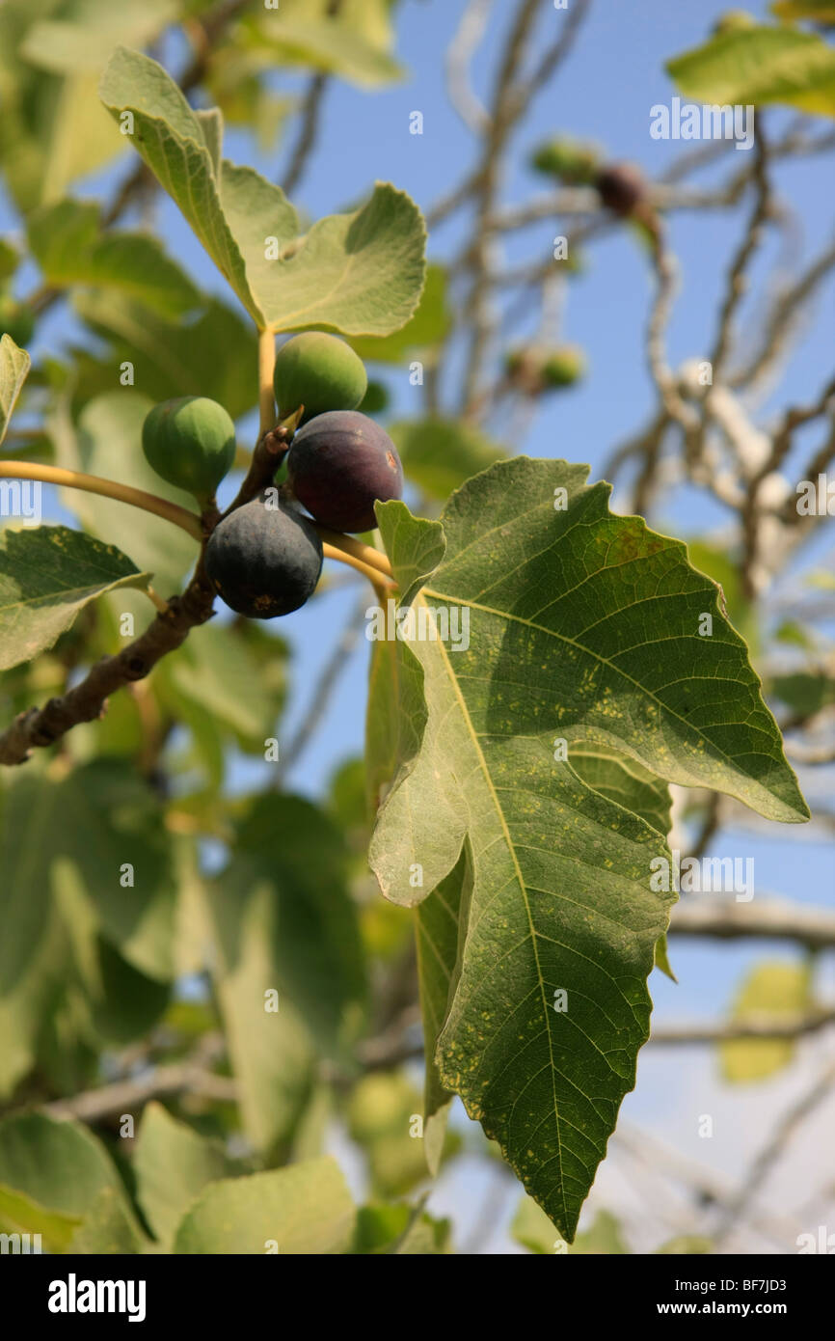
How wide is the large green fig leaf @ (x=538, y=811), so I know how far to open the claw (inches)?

My estimate is 5 inches.

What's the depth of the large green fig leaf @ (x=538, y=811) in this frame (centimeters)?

The large green fig leaf @ (x=538, y=811) sits about 56 centimeters away.

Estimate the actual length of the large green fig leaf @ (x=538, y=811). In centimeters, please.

23 centimeters.

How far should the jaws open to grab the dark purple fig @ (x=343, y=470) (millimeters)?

I'd put it at 39 millimeters.

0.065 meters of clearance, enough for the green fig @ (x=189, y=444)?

yep

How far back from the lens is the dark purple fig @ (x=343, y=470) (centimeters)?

57 centimeters.

